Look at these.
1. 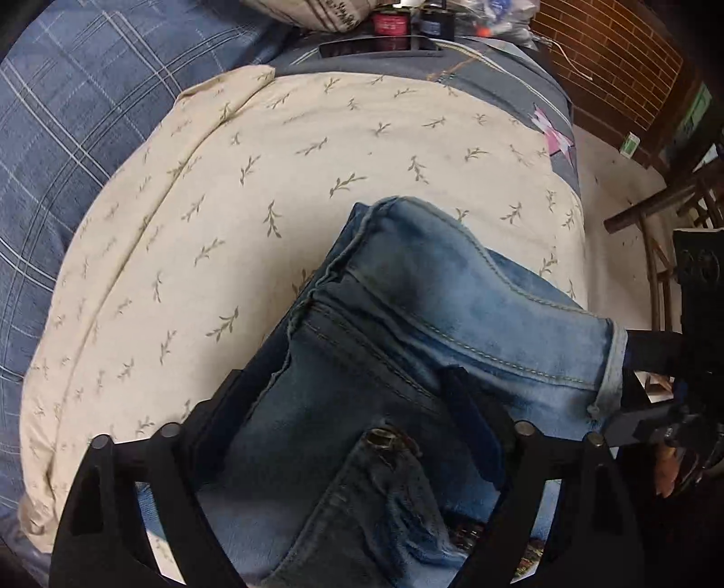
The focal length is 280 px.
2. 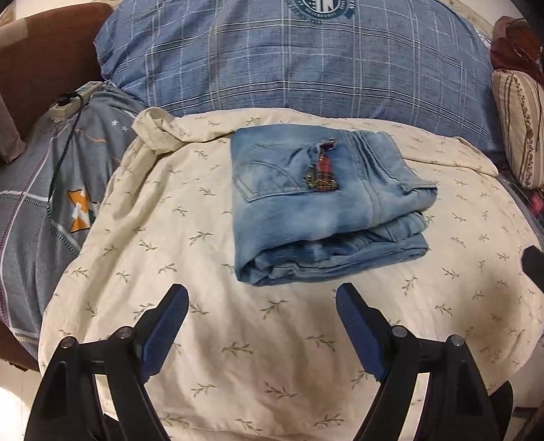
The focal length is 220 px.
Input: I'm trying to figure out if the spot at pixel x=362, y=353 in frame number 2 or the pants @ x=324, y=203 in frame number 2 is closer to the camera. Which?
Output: spot at pixel x=362, y=353 in frame number 2
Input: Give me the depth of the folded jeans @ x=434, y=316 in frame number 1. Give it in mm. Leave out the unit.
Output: 121
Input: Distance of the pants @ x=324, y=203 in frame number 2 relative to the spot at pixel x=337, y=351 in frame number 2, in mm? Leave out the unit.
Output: 125
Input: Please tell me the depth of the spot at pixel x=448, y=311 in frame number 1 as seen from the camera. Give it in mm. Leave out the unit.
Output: 121
